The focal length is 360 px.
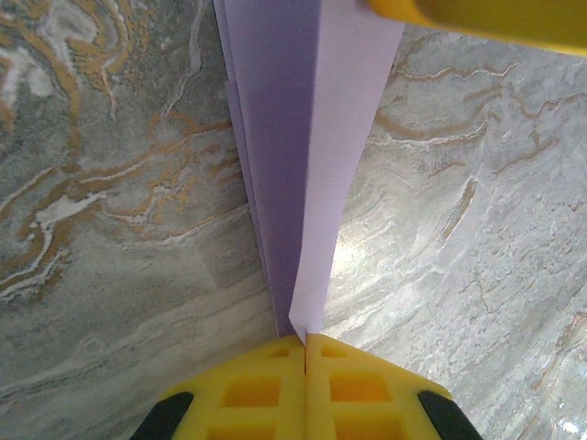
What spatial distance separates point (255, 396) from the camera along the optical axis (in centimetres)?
7.2

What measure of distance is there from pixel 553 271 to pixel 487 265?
2.23 inches

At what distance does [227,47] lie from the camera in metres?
0.075

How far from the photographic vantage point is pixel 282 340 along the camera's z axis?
0.085 metres

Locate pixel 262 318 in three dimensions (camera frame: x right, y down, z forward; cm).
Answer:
(-0.9, 2.4, 9.0)

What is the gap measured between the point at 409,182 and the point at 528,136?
6.9cm

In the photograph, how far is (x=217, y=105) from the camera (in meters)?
0.077

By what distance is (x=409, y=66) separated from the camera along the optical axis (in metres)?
0.103

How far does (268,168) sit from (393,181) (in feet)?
0.146

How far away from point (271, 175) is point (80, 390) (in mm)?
58

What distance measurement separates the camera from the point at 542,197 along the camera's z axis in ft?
0.502

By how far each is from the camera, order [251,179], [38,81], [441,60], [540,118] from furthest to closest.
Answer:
1. [540,118]
2. [441,60]
3. [251,179]
4. [38,81]

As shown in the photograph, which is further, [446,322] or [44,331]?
[446,322]

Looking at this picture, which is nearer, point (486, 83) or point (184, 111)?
point (184, 111)

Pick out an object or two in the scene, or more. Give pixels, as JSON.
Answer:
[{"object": "paper", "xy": [303, 138]}]

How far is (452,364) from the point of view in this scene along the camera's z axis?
13.5 centimetres

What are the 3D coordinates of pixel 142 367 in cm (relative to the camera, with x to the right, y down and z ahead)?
(-3.3, 3.1, 7.6)

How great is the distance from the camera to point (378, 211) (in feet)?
0.343
